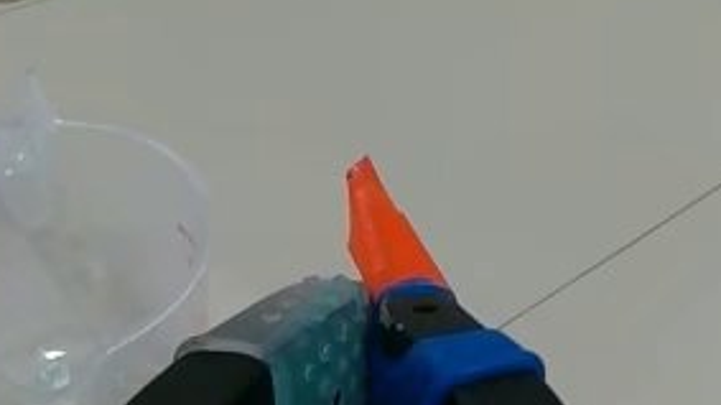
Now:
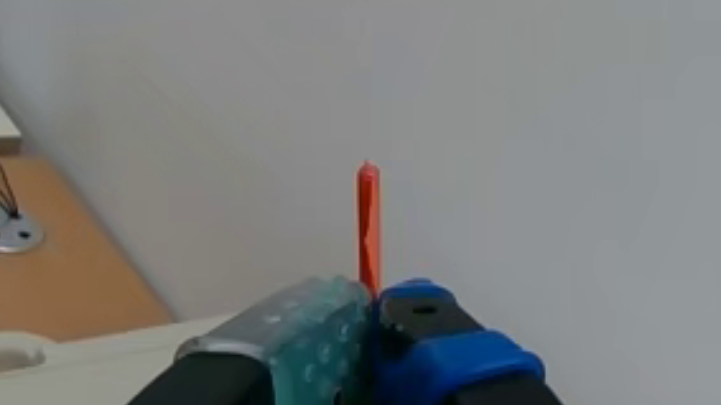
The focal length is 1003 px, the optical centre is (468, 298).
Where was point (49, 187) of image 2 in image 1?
out of view
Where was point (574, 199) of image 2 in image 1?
out of view
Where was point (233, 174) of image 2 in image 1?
out of view
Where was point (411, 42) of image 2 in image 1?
out of view
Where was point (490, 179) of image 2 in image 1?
out of view
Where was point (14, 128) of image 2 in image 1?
out of view
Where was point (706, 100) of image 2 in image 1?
out of view
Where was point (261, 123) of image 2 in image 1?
out of view
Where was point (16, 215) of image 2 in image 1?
out of view
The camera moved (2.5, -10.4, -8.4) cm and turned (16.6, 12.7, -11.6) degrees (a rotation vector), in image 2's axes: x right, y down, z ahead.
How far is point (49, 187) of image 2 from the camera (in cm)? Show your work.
Same point in image 1: out of view, so can't triangulate
Estimated depth ≈ 105.8 cm
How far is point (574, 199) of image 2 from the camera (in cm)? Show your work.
Same point in image 1: out of view, so can't triangulate
Estimated depth ≈ 67.3 cm
